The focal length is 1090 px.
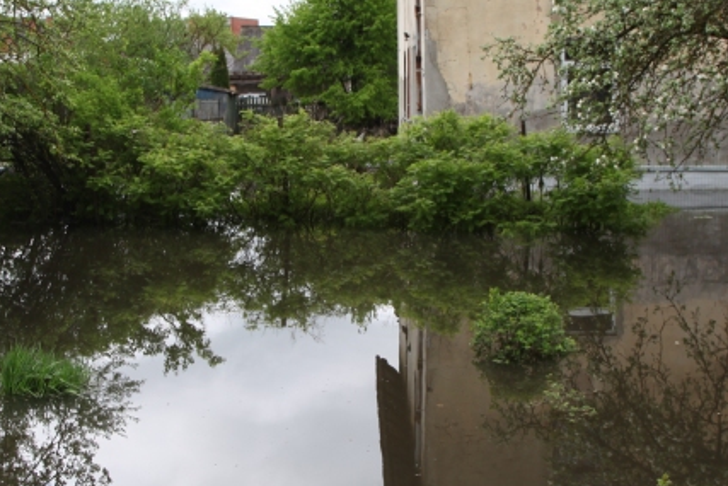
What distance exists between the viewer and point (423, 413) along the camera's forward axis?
27.4 ft

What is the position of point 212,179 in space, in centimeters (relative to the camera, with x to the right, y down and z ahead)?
(-264, -110, 1895)

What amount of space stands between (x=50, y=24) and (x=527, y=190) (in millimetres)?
8340

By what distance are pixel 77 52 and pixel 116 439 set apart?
24.1ft

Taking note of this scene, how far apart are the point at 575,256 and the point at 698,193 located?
21.8 ft

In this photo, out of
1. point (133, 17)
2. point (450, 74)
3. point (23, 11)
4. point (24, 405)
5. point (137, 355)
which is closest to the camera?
point (24, 405)

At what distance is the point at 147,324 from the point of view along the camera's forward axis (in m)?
11.7

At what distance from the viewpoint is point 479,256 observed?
1577 centimetres

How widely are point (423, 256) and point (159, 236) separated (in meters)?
5.52

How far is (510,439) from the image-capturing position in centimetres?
760

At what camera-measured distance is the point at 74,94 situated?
60.1ft

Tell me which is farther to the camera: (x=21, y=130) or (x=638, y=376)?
(x=21, y=130)

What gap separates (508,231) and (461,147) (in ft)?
5.43

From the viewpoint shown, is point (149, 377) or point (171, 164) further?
point (171, 164)

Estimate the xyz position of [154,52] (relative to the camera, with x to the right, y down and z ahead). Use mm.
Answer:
(-9289, -8472, 48130)

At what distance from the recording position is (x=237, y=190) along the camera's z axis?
64.4 ft

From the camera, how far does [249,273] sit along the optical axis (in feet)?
49.1

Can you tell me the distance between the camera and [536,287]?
13.2m

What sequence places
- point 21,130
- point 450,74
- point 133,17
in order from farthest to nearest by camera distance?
point 133,17 > point 450,74 > point 21,130

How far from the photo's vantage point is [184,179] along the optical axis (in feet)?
62.9

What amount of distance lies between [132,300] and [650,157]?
11.5 metres

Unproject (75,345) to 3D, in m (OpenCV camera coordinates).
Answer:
(-2.83, 1.00, 10.71)

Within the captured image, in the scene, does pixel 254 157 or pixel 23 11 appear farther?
pixel 254 157
